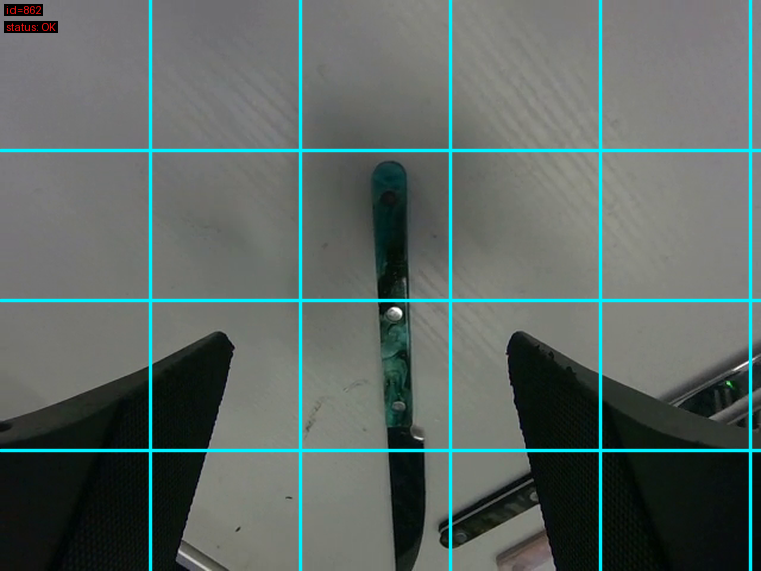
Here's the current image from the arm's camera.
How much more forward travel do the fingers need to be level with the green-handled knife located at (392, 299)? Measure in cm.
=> 3.8 centimetres
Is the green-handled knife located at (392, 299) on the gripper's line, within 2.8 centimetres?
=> yes
